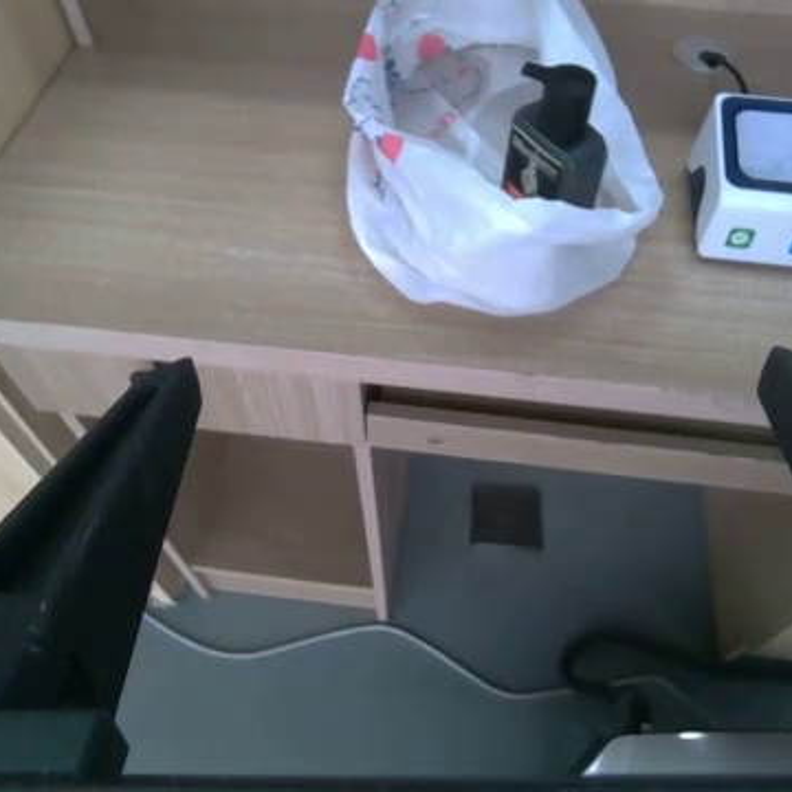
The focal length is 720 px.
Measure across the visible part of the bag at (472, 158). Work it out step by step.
Physical size ≈ 21.5 cm
Edges: (348, 158), (647, 158)
Apparent size = 647 - 348 = 299 px
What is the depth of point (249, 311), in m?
0.50
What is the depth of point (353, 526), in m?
1.05
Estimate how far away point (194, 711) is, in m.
1.03
